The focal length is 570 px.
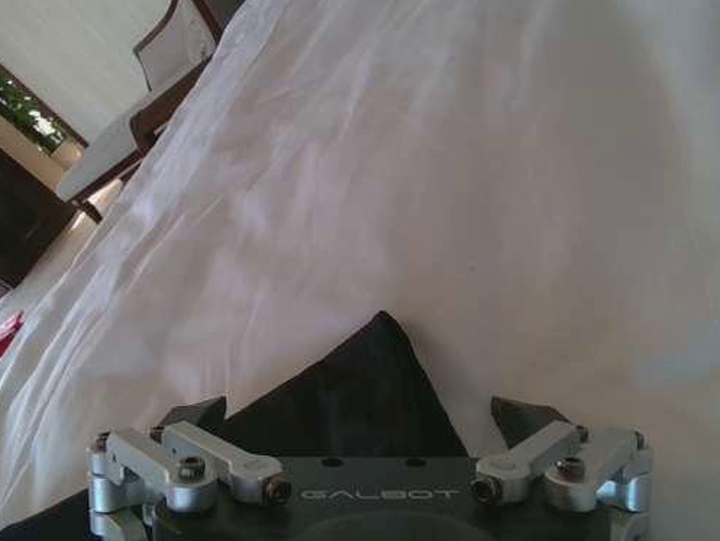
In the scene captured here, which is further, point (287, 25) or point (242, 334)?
point (287, 25)

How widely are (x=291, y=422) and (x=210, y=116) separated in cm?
52.9

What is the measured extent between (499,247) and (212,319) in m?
0.182

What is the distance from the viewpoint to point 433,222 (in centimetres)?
27.2

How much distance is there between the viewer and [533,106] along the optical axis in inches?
11.14

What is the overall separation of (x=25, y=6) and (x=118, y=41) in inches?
23.73

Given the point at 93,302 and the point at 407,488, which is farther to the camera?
the point at 93,302

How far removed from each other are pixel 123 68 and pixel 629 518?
412.8 centimetres

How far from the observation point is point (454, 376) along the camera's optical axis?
0.701 ft

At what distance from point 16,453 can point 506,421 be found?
1.185 feet

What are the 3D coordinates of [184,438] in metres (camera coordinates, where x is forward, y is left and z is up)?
(0.142, 0.045, -0.043)

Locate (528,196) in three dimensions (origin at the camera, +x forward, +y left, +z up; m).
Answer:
(0.247, -0.072, 0.032)

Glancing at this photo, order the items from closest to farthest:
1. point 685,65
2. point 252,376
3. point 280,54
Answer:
point 685,65 < point 252,376 < point 280,54

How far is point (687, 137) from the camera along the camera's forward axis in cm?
21.8

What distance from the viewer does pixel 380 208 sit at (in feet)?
1.007

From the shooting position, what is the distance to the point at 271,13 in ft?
2.965

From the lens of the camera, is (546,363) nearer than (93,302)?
Yes

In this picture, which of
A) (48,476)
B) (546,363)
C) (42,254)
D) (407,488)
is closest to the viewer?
(407,488)

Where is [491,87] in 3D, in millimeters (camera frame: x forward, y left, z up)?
(316, -72, 100)

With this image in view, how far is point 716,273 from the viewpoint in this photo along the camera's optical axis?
179 millimetres

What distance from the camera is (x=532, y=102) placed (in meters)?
0.286

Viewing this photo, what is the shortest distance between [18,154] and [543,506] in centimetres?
544.2

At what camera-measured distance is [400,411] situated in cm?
20.7
